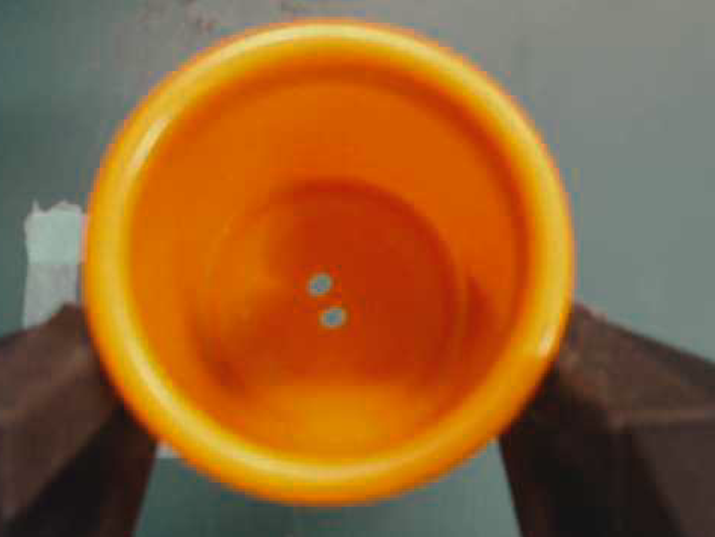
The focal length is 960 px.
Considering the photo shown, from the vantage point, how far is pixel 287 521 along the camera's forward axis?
22.0cm

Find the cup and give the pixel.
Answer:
(328, 260)

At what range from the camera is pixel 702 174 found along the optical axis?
240mm

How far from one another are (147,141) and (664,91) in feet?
0.563

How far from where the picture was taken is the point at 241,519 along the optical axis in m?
0.219

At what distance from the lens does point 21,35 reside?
0.782 feet

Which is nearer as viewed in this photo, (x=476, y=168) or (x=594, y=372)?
(x=594, y=372)

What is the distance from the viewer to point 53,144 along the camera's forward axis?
23.3cm

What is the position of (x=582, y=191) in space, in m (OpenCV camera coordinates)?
(0.055, -0.019, 0.238)

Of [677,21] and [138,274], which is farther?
[677,21]

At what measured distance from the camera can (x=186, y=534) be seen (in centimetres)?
21.8

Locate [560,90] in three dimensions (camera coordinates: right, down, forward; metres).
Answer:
(0.051, -0.045, 0.243)

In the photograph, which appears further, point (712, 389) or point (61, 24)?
point (61, 24)

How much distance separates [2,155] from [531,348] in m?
0.168

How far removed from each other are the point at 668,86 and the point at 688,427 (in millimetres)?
179

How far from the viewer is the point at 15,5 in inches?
9.44

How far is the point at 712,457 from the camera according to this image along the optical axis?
3.14 inches

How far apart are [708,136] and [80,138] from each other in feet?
0.510
